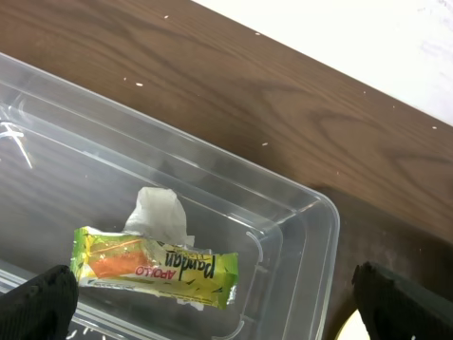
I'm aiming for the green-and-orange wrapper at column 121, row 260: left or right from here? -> Left
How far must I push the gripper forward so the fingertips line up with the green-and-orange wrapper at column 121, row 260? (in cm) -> ~12 centimetres
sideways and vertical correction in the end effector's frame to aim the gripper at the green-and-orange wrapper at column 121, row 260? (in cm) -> Left: 7 centimetres, down: 10 centimetres
